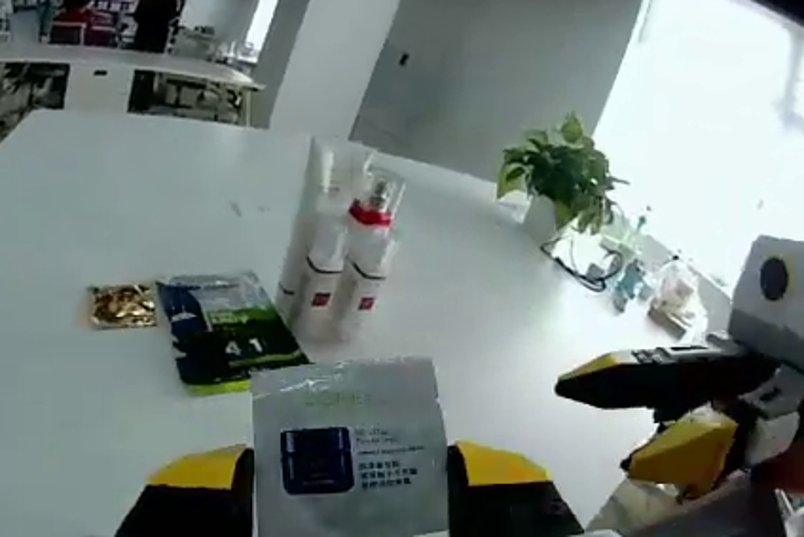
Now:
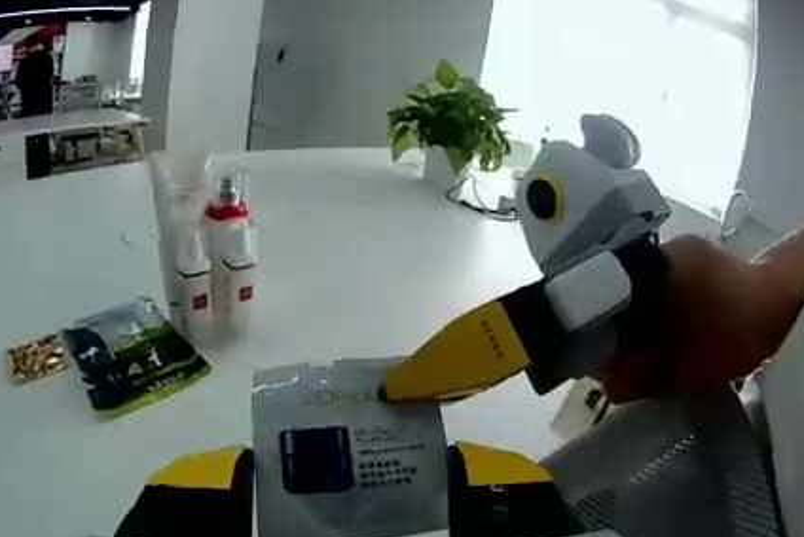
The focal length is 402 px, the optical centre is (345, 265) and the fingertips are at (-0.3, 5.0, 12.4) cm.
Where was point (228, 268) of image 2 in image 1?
[358, 273]
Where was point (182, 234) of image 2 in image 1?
[324, 227]
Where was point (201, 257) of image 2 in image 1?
[338, 255]
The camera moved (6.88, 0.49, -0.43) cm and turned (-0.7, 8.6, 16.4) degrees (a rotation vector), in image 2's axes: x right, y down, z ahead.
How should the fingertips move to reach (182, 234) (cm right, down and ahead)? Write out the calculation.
Same point in image 1: (324, 227)
Lens distortion: too large to triangulate
Depth ≈ 33.9 cm
Right of the camera ≈ -14.5 cm
Down from the camera ≈ -2.8 cm
From the fingertips = (right, down, depth) − fingertips = (-14.5, -2.8, 33.9) − (-0.3, 5.0, 12.4) = (-14.2, -7.8, 21.5) cm
Between the fingers? no
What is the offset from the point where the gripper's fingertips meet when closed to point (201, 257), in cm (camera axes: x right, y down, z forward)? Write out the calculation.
Same point in image 1: (338, 255)
Lens distortion: too large to triangulate
Depth ≈ 34.3 cm
Right of the camera ≈ -12.8 cm
Down from the camera ≈ -0.7 cm
From the fingertips = (right, down, depth) − fingertips = (-12.8, -0.7, 34.3) − (-0.3, 5.0, 12.4) = (-12.5, -5.7, 21.9) cm
Between the fingers? no
